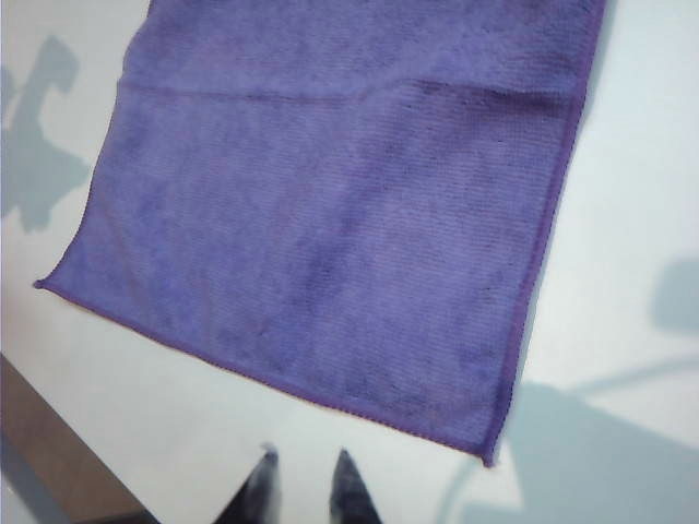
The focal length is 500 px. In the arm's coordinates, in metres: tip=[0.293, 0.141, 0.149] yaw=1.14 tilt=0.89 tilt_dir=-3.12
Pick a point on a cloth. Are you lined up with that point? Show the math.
Cloth: at (329, 218)
Where the gripper would land, going straight down: (477, 415)
Error right in the picture ≈ -0.071 m
Error up in the picture ≈ 0.090 m
Picture right, in the arm's axes = (cos(yaw), sin(yaw)) = (cos(1.14), sin(1.14)) = (0.418, 0.909)
Picture up, in the arm's axes = (-sin(yaw), cos(yaw)) = (-0.909, 0.418)
Move = error right × picture right + error up × picture up = -0.071 × (0.418, 0.909) + 0.090 × (-0.909, 0.418) = (-0.111, -0.027) m
New position = tip + move = (0.293, 0.141) + (-0.111, -0.027) = (0.182, 0.114) m
Distance to move = √((-0.111)² + (-0.027)²) = 0.114 m
Lined up (within 0.02 m)? 0.114 ≥ 0.02, so no
